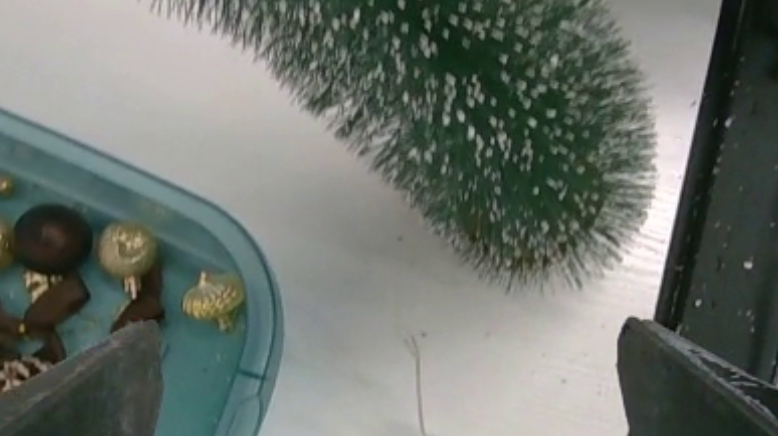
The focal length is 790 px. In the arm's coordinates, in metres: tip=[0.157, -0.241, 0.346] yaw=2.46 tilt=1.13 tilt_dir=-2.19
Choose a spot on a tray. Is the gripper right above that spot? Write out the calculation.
Tray: pixel (248, 336)
Going straight down, the gripper lands at: (466, 403)
Offset right in the image ≈ -0.110 m
Offset up in the image ≈ 0.032 m
Image right, in the arm's axes = (cos(yaw), sin(yaw)) = (cos(2.46), sin(2.46)) = (-0.777, 0.630)
Image up, in the arm's axes = (-sin(yaw), cos(yaw)) = (-0.630, -0.777)
Move = offset right × image right + offset up × image up = -0.110 × (-0.777, 0.630) + 0.032 × (-0.630, -0.777) = (0.065, -0.094) m
Target = tip + move = (0.157, -0.241) + (0.065, -0.094) = (0.222, -0.335) m
Length of the move = √(0.065² + (-0.094)²) = 0.114 m
Lined up (within 0.02 m)? 0.114 ≥ 0.02, so no
